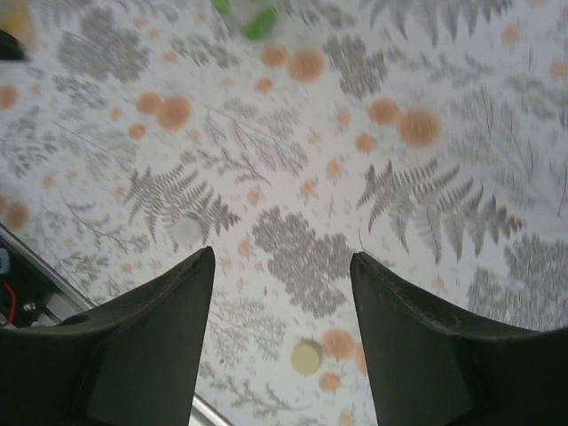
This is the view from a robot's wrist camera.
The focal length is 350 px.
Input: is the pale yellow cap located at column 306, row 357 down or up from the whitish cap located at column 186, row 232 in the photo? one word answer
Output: down
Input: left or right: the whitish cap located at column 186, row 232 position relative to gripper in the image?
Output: left
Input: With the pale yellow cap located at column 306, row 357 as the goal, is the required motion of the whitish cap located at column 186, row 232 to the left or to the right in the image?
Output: right
